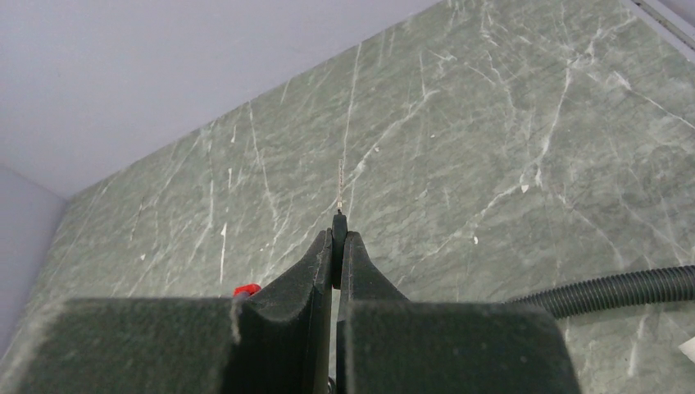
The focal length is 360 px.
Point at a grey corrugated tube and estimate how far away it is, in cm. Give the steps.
Pixel: (662, 285)
Edge pixels: (599, 277), (603, 309)
Span in the image = sqrt((603 - 599)**2 + (309 - 277)**2) = 32 px
Real span ~ 2.4 cm
Distance = focal length * real span / span in the image = 360 * 2.4 / 32 = 27.0 cm
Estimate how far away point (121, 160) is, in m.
0.79
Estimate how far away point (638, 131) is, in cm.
34.6
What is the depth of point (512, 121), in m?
0.41
